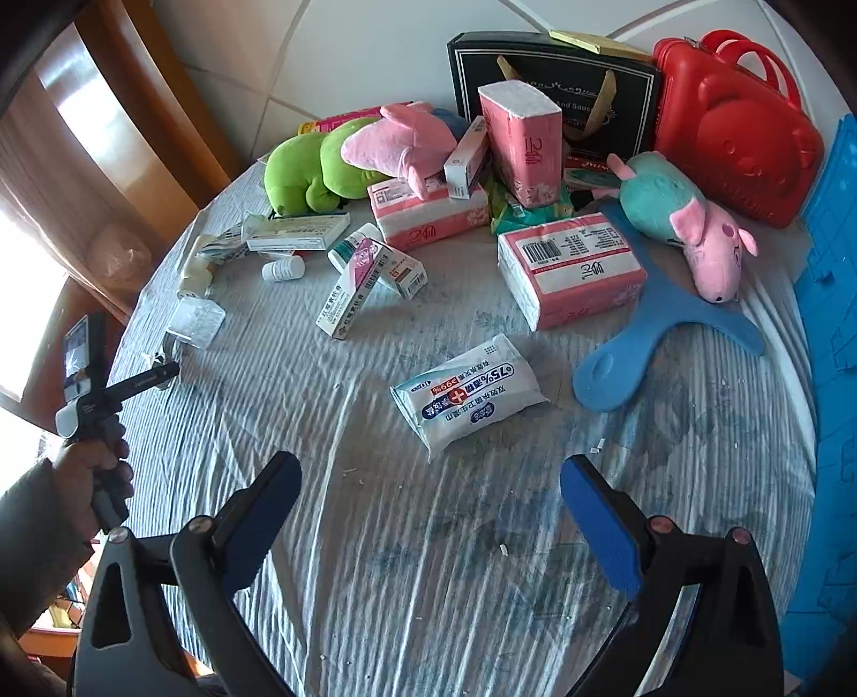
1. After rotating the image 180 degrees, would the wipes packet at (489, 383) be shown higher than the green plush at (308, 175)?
yes
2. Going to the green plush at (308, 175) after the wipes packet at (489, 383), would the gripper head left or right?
left
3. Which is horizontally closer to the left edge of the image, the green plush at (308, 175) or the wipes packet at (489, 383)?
the green plush
